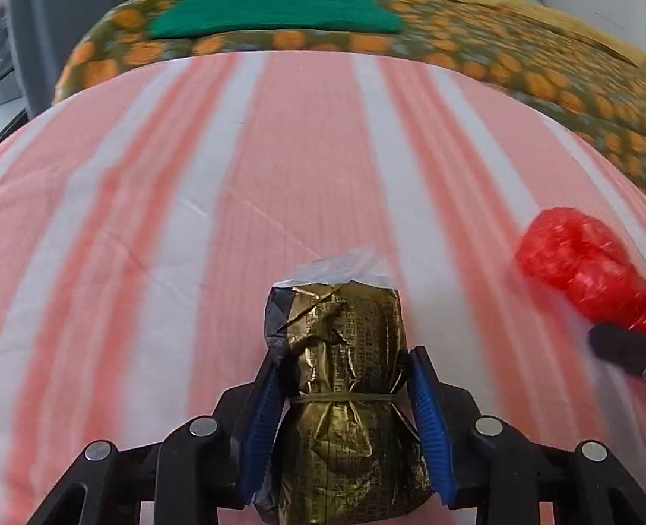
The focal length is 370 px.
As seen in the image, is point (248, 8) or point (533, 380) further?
point (248, 8)

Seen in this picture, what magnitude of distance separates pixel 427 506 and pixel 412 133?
229mm

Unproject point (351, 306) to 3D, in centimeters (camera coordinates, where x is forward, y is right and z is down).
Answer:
(10.7, 0.8, 1.3)

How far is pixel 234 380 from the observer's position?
0.122 m

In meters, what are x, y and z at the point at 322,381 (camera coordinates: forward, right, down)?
(0.098, 0.000, 0.033)

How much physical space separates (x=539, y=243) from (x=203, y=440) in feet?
0.521

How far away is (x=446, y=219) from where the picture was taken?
0.610 ft

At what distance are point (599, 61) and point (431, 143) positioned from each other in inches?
35.12

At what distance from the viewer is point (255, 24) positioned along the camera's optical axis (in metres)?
0.377

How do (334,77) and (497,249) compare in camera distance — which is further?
(334,77)

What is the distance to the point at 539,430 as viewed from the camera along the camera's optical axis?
0.112m

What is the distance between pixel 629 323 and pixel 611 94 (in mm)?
566

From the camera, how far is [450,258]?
16.7 centimetres

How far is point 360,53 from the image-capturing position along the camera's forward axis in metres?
0.364

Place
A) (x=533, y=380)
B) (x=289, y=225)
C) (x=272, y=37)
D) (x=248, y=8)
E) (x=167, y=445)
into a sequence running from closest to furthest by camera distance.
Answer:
1. (x=167, y=445)
2. (x=533, y=380)
3. (x=289, y=225)
4. (x=272, y=37)
5. (x=248, y=8)

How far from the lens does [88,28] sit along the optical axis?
3.626 feet

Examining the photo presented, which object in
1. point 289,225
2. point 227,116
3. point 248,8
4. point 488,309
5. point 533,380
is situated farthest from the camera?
point 248,8

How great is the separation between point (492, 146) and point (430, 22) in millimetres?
397

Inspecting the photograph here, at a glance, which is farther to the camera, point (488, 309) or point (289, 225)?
point (289, 225)

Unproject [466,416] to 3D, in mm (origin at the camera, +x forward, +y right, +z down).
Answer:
(77, 34, 37)

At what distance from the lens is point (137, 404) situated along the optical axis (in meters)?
0.112

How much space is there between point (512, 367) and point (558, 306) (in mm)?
50

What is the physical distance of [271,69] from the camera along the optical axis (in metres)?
0.303
